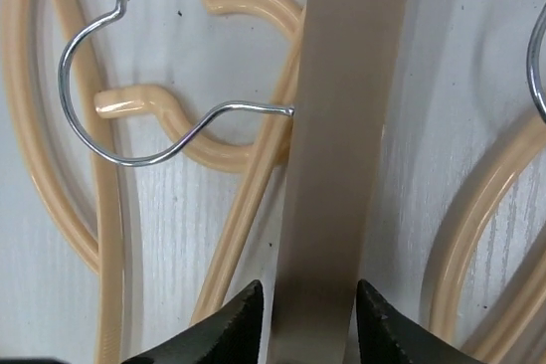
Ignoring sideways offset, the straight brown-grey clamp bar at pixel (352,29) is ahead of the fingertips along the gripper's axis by 0.037 m.
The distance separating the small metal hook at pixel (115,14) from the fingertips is 0.126 m.
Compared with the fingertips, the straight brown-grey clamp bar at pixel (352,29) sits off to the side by 0.014 m right.
